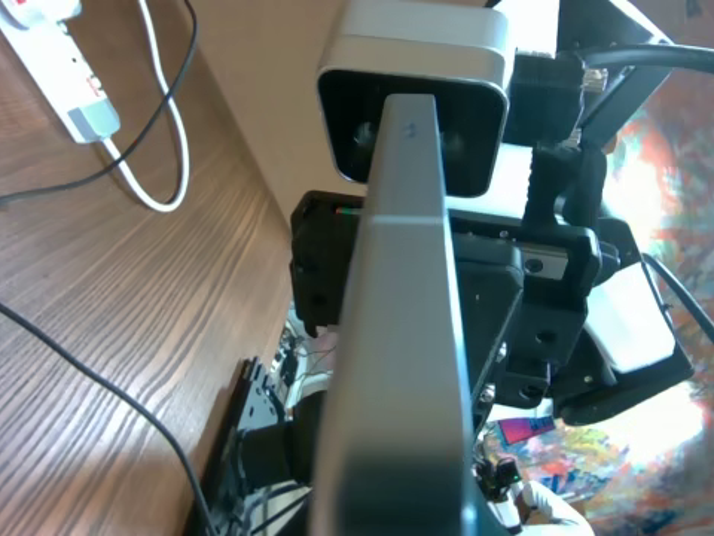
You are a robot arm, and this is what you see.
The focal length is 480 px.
[request] How distant is the spot at column 127, row 435 from the spot at column 268, row 301 in cm?
[reply] 37.3 centimeters
[request] How far away does the spot at column 127, row 435 sit from the point where this was shot in cm?
[reply] 42.8 centimeters
[request] Need the closer of the spot at column 107, row 109 and the spot at column 307, row 112 to the camera.
[reply] the spot at column 107, row 109
[request] At what distance from the camera does the spot at column 54, row 115 appear in cm?
[reply] 46.7 centimeters
[request] what depth is the spot at column 519, row 387 at
In cm, please.
[reply] 17.2 centimeters
